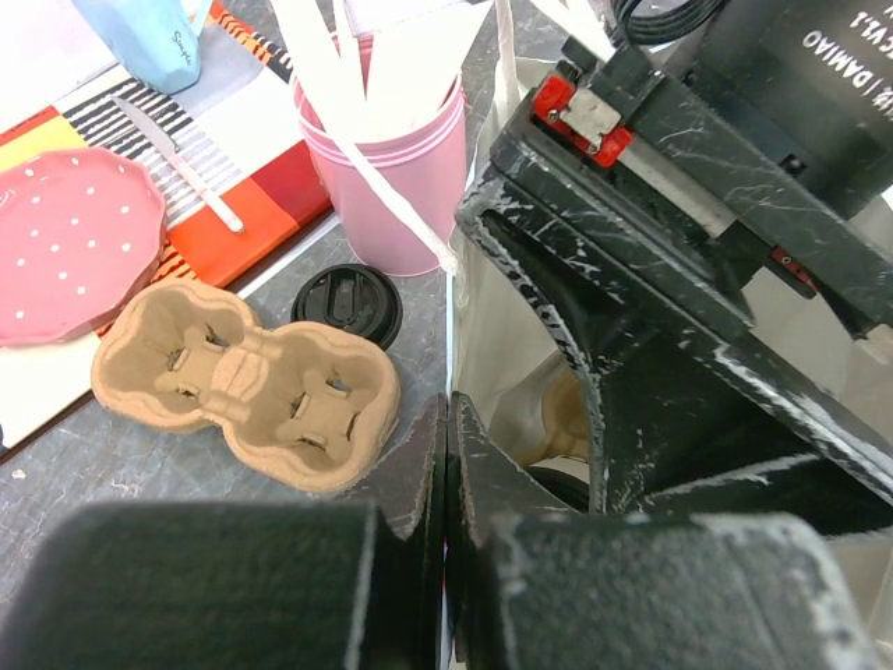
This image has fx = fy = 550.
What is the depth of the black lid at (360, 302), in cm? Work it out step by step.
Actual size ≈ 8.1 cm
Endpoints: (304, 285), (401, 315)
Size in pixels = √((401 − 304)² + (315 − 285)²) = 102 px
Depth = focal length × actual size ÷ size in pixels = 550 × 8.1 ÷ 102 = 43.7 cm
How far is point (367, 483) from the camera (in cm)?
8.8
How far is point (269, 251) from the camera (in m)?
0.466
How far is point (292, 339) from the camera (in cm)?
37.9
